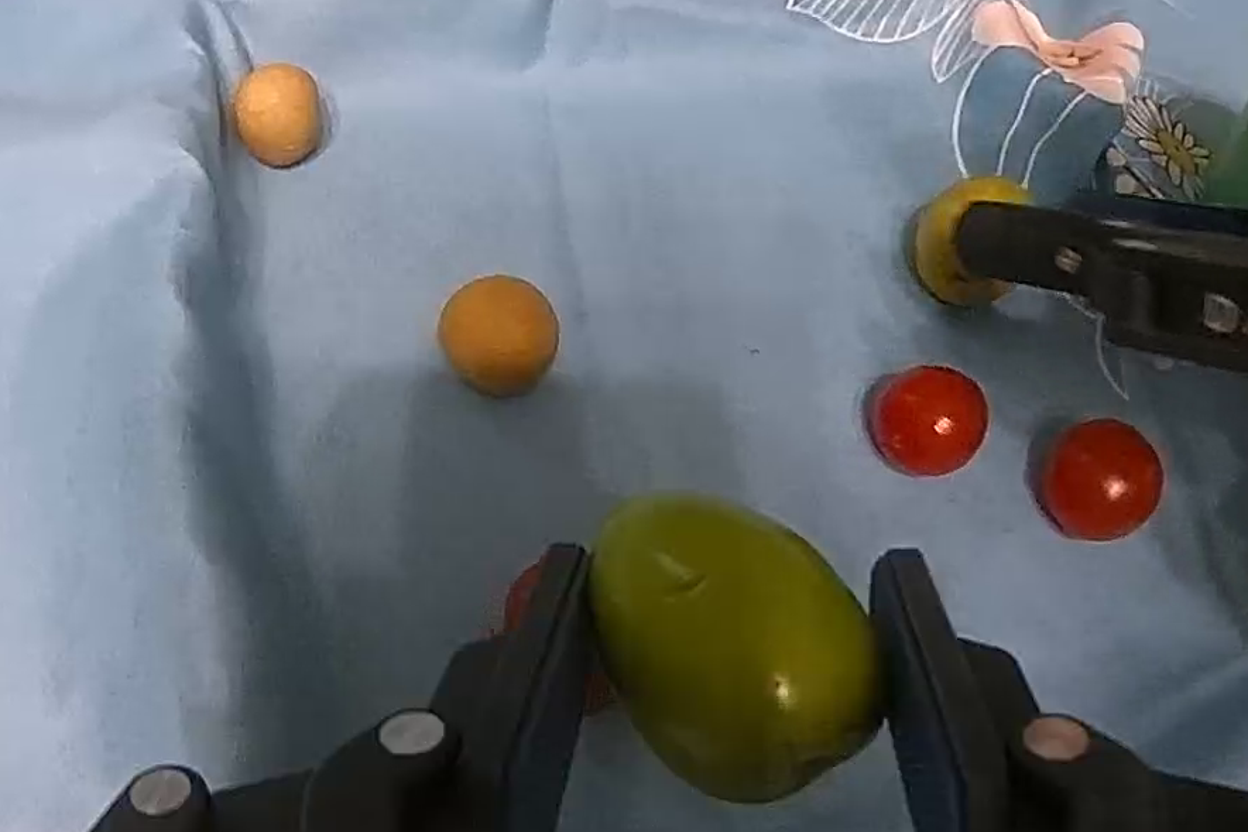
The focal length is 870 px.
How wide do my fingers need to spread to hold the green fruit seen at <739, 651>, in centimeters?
approx. 3.0 cm

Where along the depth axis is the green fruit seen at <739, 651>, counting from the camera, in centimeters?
approx. 9.4 cm

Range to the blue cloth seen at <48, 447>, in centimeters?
approx. 13.6 cm

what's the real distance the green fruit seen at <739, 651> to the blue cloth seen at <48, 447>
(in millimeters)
approx. 150 mm

